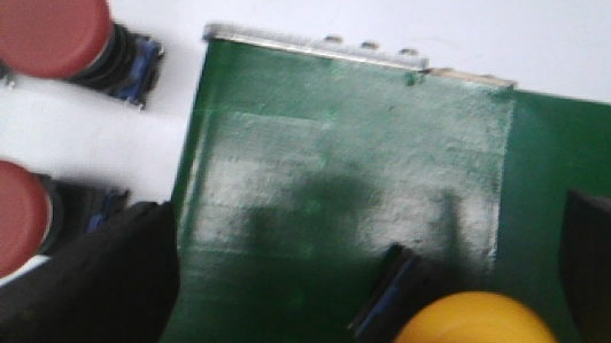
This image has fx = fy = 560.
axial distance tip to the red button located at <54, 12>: 93 millimetres
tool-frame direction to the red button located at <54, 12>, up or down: up
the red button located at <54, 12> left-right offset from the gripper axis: 102 millimetres to the left
